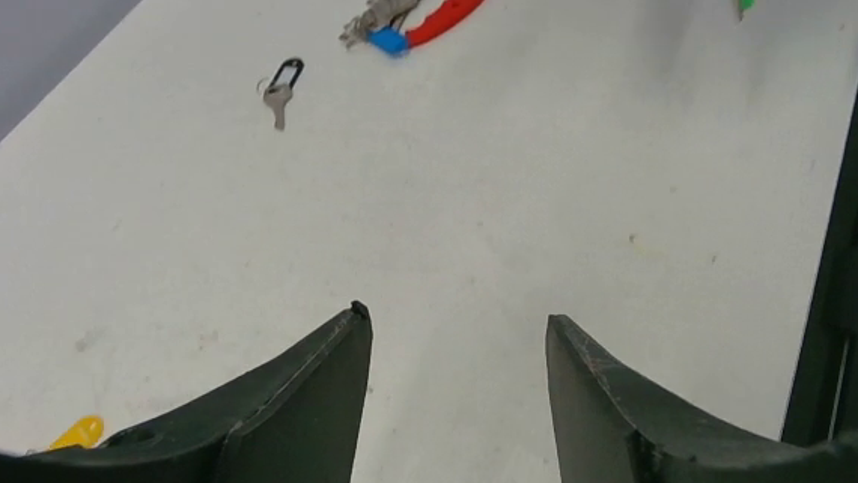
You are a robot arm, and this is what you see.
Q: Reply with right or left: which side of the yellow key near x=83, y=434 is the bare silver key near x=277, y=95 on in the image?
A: right
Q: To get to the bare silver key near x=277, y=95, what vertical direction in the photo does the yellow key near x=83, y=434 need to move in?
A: up
